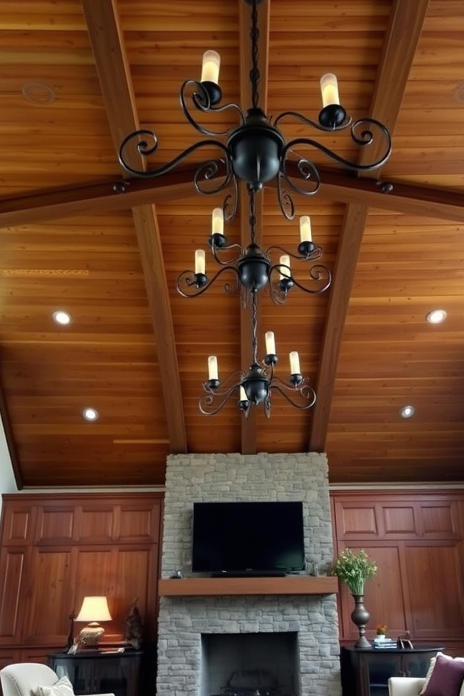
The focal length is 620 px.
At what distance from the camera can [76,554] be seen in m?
7.37

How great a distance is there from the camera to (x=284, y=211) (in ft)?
9.01

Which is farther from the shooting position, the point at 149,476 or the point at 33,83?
the point at 149,476

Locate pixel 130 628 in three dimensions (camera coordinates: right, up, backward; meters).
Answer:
(-1.15, -3.18, -6.81)

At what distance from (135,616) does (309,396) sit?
3.21 m

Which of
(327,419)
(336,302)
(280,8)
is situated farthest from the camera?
(327,419)

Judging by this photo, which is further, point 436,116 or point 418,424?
point 418,424

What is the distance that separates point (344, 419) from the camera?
7.51 meters

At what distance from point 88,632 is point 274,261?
14.9 feet

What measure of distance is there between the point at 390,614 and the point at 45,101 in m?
6.29

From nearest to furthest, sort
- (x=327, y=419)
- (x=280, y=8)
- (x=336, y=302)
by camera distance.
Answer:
(x=280, y=8) → (x=336, y=302) → (x=327, y=419)

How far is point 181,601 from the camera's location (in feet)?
22.2

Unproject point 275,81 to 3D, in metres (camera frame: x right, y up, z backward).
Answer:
(0.31, 1.86, -4.55)

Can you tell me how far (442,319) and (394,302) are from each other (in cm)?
64

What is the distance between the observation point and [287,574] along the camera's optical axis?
6879 millimetres

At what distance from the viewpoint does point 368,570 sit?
269 inches

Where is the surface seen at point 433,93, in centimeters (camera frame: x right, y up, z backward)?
(141, 176, -447)

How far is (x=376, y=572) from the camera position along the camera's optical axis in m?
7.15

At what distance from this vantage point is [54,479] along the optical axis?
802 centimetres

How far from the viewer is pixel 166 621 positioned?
6720 millimetres

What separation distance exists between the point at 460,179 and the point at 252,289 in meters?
2.84

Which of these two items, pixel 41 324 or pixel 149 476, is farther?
pixel 149 476

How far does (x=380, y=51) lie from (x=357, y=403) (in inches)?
161
